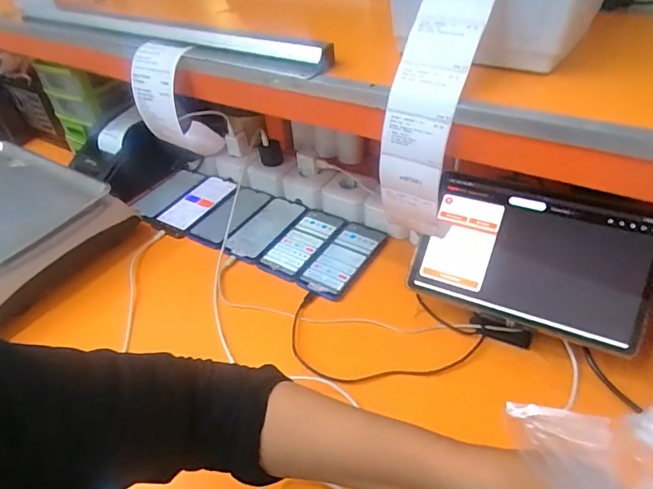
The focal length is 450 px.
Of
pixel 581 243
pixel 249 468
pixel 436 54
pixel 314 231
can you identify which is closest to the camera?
pixel 249 468

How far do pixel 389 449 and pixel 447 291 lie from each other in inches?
12.58

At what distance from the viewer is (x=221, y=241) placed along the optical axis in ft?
2.48

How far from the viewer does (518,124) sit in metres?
0.37

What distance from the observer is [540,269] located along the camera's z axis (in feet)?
2.23

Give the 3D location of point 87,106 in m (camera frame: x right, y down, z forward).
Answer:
(-0.456, -0.263, 0.831)

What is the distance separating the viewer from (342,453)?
0.30 metres

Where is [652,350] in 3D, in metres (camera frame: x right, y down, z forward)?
(0.390, 0.128, 0.560)

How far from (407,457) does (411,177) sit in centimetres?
25.6

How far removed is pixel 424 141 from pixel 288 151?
55.0 cm

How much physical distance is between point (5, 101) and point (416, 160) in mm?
1059

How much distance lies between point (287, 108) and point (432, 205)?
7.31 inches

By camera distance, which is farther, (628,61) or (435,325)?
(435,325)

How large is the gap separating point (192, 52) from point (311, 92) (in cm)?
18.8

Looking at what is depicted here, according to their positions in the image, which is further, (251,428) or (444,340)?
(444,340)

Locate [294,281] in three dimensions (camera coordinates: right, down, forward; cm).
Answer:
(-4.9, 5.6, 67.7)

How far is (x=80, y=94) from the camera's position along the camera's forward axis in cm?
80.9

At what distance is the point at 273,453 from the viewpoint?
32.1 centimetres

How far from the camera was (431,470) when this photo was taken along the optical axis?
28.6cm

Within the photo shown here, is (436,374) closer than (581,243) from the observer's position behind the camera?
Yes

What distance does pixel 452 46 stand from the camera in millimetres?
390

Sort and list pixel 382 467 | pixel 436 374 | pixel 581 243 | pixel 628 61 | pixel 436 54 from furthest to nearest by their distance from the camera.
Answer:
1. pixel 581 243
2. pixel 436 374
3. pixel 628 61
4. pixel 436 54
5. pixel 382 467

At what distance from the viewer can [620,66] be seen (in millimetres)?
443
